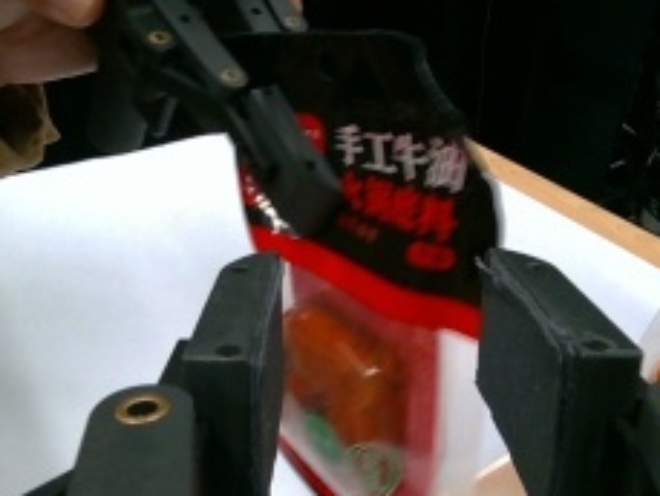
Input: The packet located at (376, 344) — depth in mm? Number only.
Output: 183
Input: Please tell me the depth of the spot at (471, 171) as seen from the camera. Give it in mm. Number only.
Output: 144
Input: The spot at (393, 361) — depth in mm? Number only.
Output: 180
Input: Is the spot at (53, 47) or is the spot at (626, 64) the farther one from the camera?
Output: spot at (626, 64)
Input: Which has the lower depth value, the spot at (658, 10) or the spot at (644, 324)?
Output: spot at (644, 324)
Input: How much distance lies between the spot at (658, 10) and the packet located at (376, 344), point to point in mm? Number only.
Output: 1671
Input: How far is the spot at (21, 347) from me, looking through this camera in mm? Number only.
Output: 403
